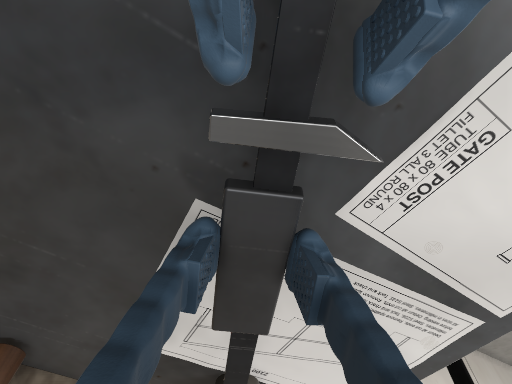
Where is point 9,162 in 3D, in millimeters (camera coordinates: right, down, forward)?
(-168, -20, 226)

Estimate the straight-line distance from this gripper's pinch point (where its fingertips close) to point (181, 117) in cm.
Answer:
9.5

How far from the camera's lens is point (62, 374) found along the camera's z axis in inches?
15.34

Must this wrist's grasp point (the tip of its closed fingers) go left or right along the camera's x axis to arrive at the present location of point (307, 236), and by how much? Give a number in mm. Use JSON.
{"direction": "right", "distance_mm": 26}

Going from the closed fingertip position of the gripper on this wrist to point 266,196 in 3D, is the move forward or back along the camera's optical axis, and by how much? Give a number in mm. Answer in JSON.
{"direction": "back", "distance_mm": 25}

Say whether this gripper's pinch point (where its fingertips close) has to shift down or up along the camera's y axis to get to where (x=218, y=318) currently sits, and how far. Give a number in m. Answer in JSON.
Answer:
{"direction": "down", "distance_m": 0.045}

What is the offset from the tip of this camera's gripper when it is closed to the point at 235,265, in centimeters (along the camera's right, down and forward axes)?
(-1.0, 0.7, 0.1)

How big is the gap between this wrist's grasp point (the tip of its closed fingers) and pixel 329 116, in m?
0.10

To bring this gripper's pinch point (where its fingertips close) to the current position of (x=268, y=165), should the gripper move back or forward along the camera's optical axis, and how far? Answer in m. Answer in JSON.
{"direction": "back", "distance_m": 0.030}

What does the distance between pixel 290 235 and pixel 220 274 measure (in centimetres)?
4.6

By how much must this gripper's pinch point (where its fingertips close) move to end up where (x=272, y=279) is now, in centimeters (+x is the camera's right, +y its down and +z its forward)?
(1.0, 1.6, 0.7)

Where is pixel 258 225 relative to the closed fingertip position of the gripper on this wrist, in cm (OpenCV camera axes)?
(0.2, -1.5, -1.5)

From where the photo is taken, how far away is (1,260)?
281mm

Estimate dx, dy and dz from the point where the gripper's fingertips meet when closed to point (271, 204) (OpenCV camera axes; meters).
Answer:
(0.008, -0.026, -0.022)

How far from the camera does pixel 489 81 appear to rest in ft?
0.62

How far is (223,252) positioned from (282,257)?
0.03m

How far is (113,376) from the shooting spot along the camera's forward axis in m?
0.08

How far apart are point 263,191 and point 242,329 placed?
0.343ft

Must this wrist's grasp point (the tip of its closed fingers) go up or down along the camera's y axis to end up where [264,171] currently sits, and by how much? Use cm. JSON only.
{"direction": "up", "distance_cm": 4.1}

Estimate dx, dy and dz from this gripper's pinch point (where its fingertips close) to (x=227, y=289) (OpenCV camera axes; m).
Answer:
(-0.015, 0.023, 0.012)
